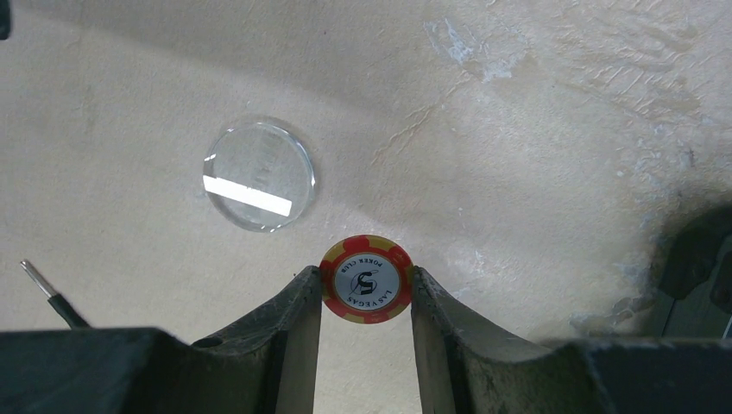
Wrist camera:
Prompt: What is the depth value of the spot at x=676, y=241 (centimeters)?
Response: 18.0 centimeters.

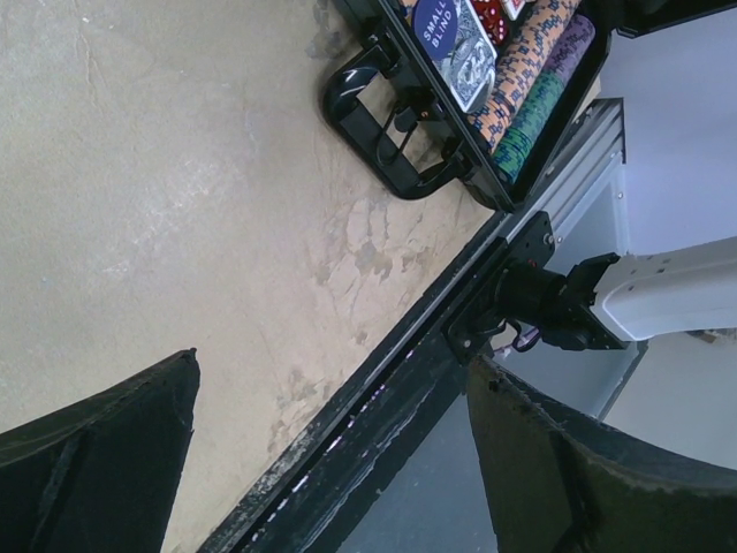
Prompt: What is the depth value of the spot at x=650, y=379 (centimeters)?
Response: 261.2 centimeters.

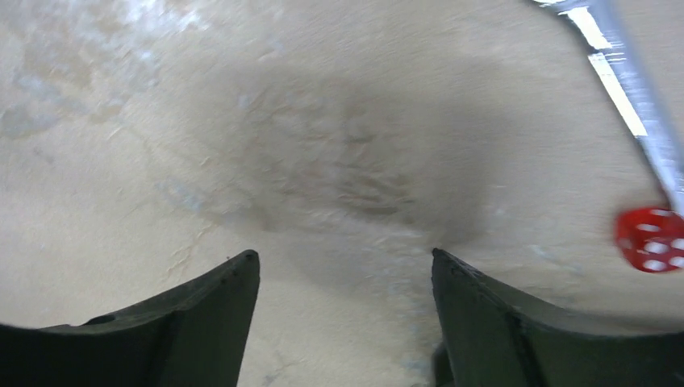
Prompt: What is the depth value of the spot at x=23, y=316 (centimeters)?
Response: 22.9 centimeters.

